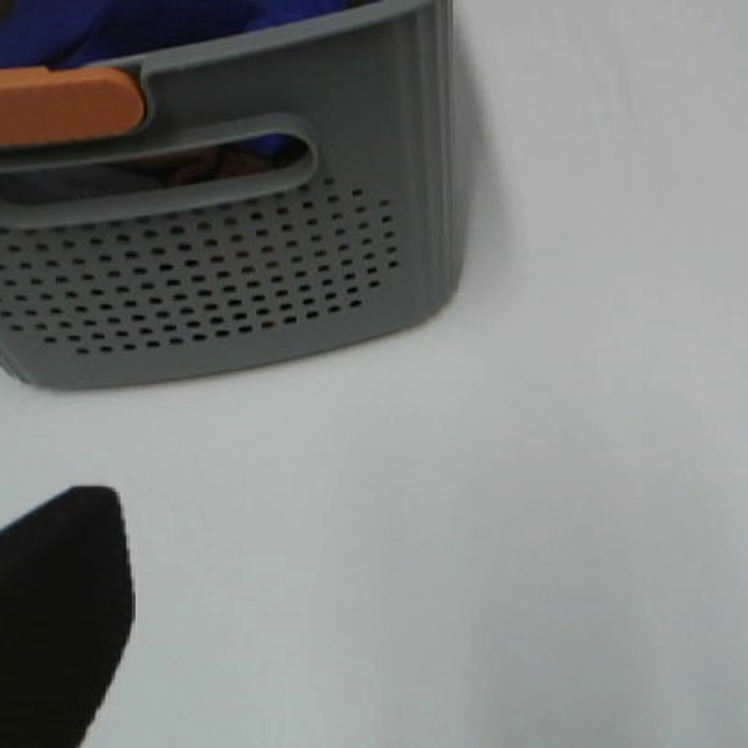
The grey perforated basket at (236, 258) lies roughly 0.29 metres from the fingertips.
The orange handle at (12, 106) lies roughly 0.25 metres from the fingertips.
